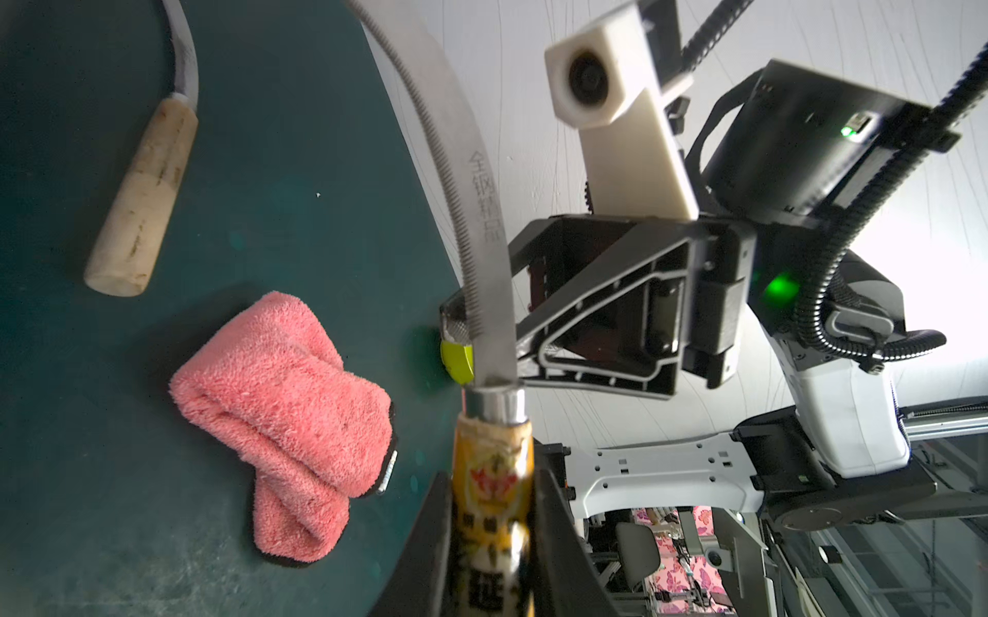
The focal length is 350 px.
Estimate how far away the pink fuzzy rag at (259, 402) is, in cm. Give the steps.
Physical size ≈ 12.3 cm
Opposite edges: (206, 344), (348, 498)
Apparent size = √((348 - 206)² + (498 - 344)²) = 209 px
Distance = focal length · physical size / apparent size = 350 · 12.3 / 209 = 20.6 cm
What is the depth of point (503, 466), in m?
0.067
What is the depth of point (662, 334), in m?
0.147
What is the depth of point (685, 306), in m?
0.141
